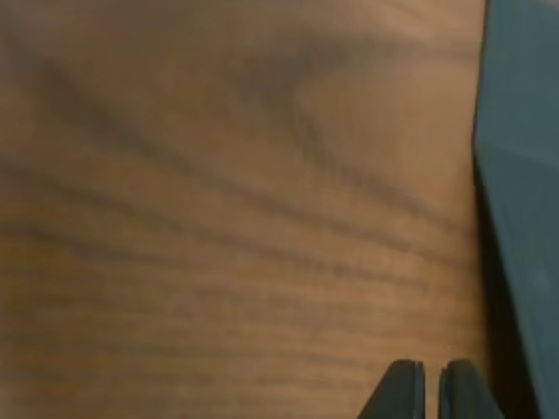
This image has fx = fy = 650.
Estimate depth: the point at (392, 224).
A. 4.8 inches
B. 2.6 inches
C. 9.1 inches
C.
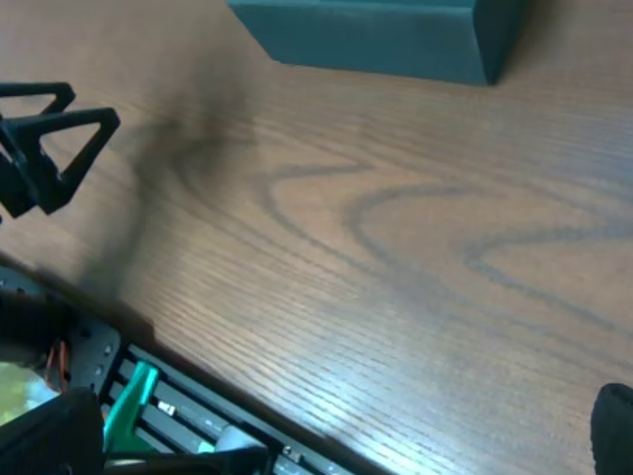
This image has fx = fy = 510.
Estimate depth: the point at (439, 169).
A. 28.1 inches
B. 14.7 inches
B.
